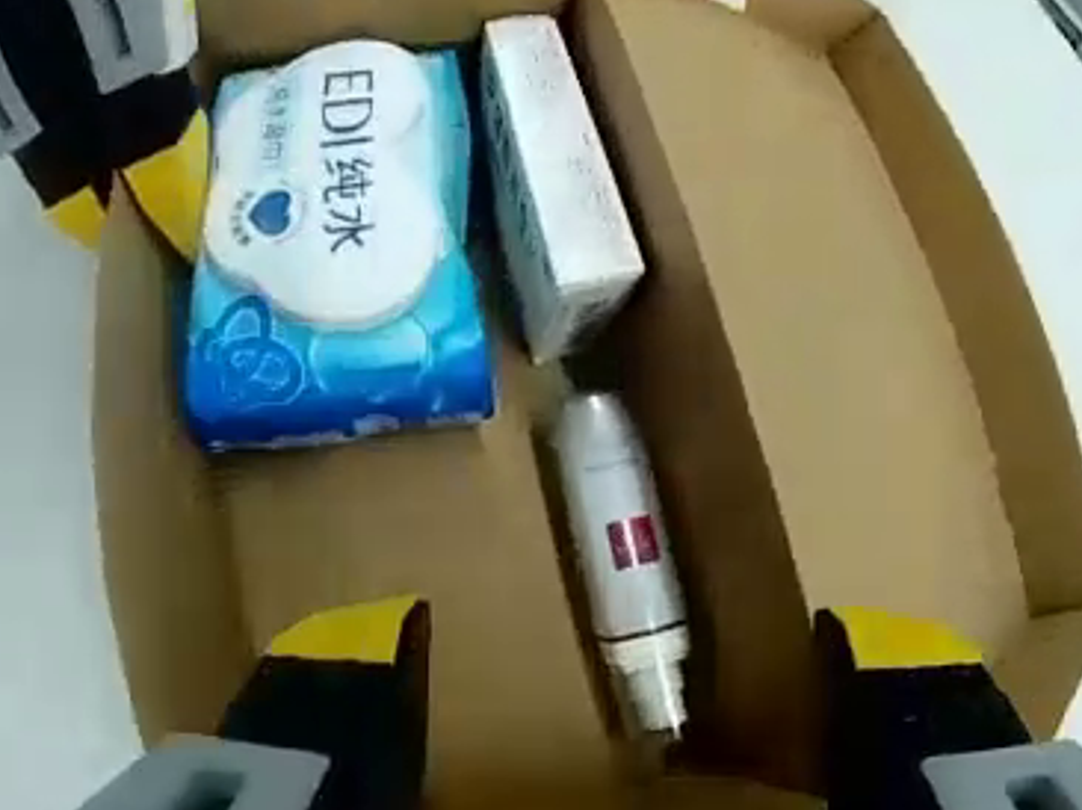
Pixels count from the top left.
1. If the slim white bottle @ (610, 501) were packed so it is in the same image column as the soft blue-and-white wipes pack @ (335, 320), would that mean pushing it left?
yes
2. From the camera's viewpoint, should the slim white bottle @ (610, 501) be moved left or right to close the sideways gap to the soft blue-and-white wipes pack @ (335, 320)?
left
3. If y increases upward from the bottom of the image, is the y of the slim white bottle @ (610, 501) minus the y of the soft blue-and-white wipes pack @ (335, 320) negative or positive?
negative
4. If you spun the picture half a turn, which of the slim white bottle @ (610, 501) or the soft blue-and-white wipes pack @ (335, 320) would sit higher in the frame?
the slim white bottle
